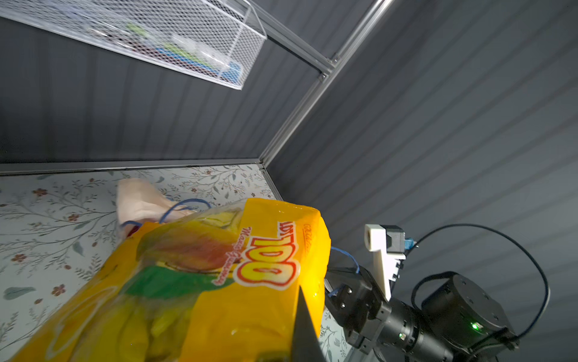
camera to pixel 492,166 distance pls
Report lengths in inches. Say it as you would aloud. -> nineteen inches
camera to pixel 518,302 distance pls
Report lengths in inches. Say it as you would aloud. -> nineteen inches
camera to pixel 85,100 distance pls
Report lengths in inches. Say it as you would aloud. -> sixteen inches
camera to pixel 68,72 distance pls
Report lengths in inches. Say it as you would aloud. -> fourteen inches
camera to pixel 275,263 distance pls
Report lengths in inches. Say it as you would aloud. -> four inches
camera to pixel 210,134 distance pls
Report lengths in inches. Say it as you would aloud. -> twenty-six inches
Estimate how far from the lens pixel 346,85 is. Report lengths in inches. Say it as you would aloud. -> twenty-seven inches
